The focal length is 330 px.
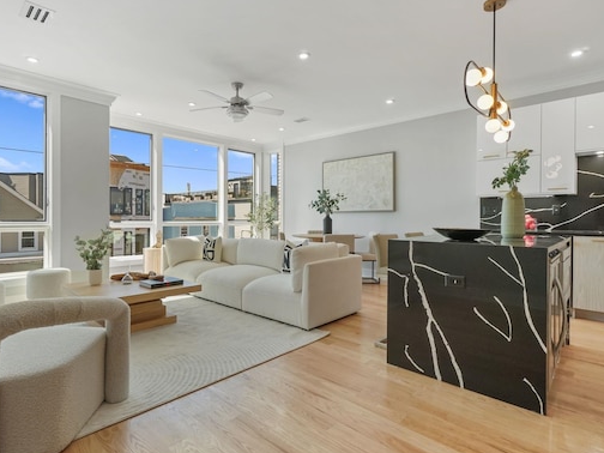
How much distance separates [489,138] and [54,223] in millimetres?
5989

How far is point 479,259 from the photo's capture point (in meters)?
2.08

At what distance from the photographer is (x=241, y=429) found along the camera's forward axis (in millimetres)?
1745

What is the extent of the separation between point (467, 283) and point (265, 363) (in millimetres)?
1546

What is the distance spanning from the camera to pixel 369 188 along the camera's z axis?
6178mm

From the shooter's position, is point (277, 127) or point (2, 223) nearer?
point (2, 223)

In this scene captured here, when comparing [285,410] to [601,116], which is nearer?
[285,410]

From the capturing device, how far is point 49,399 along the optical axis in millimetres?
1465

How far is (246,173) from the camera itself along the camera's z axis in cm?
795

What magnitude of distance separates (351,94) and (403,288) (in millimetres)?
3260

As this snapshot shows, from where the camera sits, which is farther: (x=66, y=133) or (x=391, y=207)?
(x=391, y=207)

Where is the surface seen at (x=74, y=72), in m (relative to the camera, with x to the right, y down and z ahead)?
(-2.81, -1.90, 4.03)

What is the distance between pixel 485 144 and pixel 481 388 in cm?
358

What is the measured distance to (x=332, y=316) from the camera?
11.4 feet

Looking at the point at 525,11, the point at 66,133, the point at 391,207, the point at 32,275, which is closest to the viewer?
the point at 525,11

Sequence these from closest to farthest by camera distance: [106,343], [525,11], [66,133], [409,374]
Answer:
[106,343] → [409,374] → [525,11] → [66,133]

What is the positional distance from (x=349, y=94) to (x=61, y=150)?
4.01 m

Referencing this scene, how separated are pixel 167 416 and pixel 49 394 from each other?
62cm

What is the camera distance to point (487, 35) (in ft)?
10.5

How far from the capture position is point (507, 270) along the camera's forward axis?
6.51ft

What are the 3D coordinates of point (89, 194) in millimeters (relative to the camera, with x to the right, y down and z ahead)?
(-3034, -452, 4663)

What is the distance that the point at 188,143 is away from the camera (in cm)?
683

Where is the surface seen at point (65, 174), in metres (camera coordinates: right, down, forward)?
(-3.22, -0.71, 4.44)
